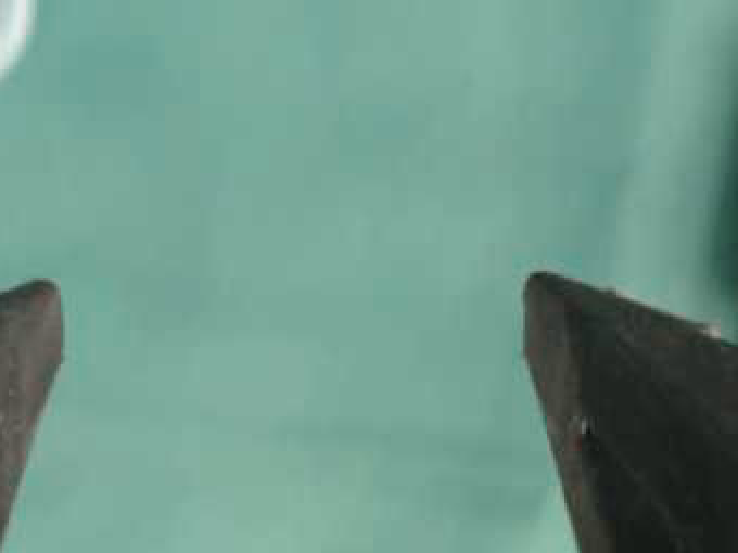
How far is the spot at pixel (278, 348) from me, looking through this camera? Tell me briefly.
Close to 15.6 in.
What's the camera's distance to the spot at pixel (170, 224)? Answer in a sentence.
It's about 15.1 in away.
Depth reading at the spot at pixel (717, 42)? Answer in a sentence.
I'd say 14.6 in.
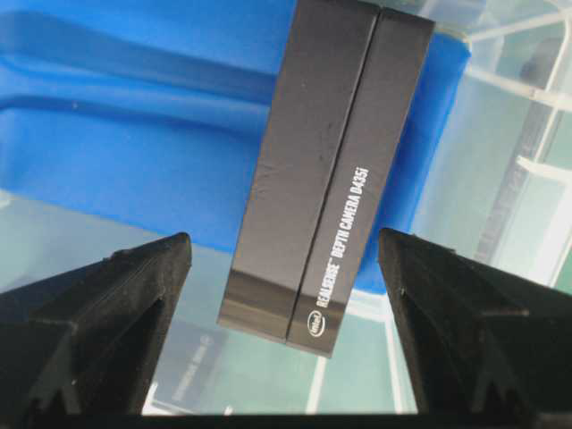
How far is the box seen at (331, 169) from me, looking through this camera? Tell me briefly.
Close to 9.1 in.
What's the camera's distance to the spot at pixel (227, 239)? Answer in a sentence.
It's about 13.4 in away.
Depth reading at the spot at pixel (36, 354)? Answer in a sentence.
I'd say 3.1 in.
